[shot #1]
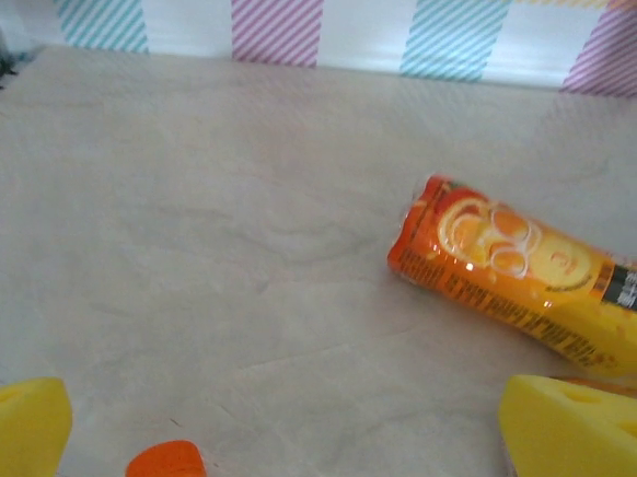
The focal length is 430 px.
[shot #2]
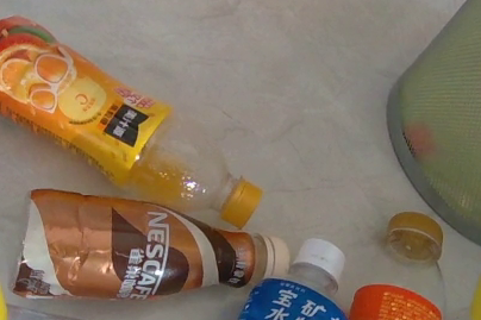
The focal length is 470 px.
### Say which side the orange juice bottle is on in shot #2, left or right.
Left

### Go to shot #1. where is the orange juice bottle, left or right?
Right

